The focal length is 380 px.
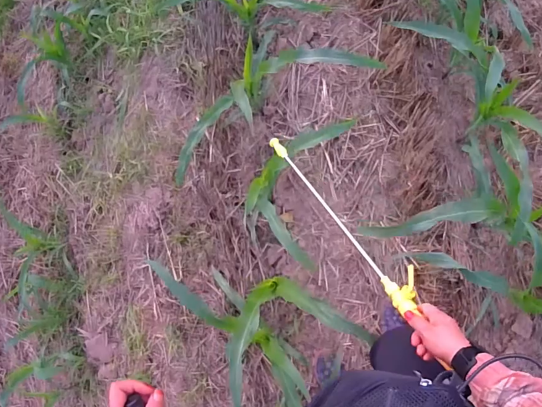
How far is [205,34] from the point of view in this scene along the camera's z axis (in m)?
1.321

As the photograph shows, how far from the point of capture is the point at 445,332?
1.510 feet

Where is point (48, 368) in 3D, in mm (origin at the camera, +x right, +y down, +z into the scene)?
(-765, 476, 1008)

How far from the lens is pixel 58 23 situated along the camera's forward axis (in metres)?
1.096

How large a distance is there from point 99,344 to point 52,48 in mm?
1017

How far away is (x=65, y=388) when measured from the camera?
1.138 m

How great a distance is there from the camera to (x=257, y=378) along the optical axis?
1079 mm

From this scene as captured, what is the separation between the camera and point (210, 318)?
2.913 feet

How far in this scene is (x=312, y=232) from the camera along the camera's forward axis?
1.209 meters

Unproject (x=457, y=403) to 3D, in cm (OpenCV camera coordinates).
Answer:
(17.7, 19.6, 30.3)

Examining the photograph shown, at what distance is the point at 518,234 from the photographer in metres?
0.731

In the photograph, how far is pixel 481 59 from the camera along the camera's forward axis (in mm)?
808

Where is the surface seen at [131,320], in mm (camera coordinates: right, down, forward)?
(-448, 337, 1087)
